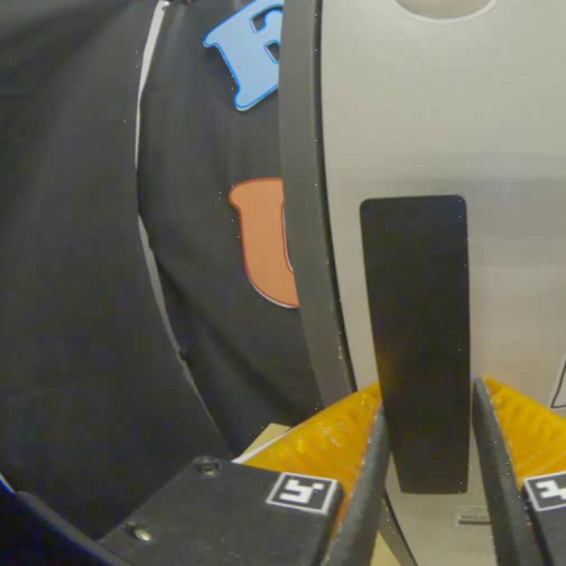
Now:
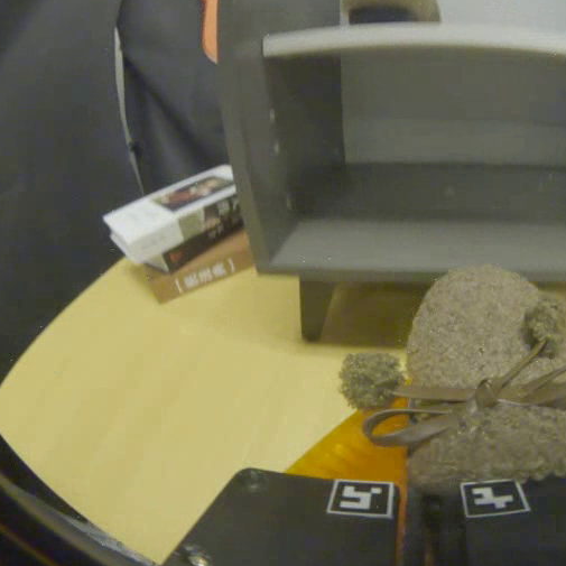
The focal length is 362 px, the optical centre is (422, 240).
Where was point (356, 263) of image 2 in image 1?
hidden
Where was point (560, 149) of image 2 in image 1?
hidden
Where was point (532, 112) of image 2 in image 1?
hidden
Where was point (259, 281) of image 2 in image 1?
hidden
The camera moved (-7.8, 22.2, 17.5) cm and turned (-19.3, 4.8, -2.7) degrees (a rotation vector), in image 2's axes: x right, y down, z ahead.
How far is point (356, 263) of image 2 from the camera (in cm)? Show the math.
In image 1: hidden, so can't triangulate
Estimated depth ≈ 29.7 cm
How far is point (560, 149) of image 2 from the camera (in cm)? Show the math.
In image 1: hidden, so can't triangulate
Estimated depth ≈ 50.1 cm
